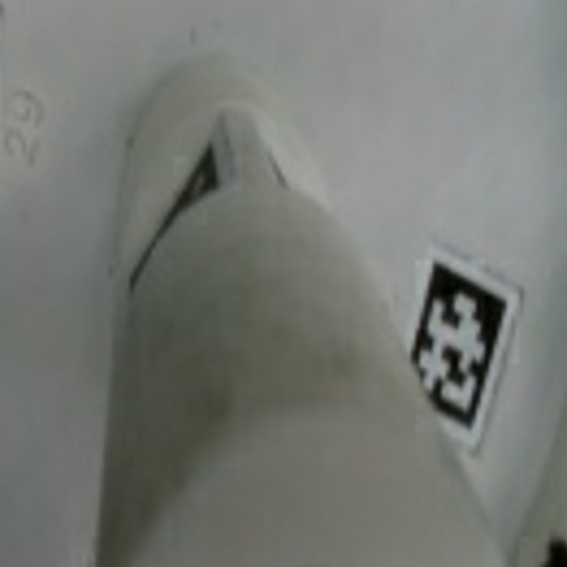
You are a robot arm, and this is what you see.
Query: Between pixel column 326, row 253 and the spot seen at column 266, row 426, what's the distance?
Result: ~2.6 cm
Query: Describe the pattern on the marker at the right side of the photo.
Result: It has a blocky white pattern on a black rectangle with a white border.
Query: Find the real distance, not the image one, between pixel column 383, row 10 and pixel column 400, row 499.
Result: ~9.8 cm
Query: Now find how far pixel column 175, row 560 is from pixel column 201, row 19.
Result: ~9.4 cm
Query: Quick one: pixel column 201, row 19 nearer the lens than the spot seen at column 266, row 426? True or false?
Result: False
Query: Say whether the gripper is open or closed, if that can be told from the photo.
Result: It can't be told for sure, because no clearly separate gripper fingers can be made out.
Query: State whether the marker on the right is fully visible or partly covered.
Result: Partly covered
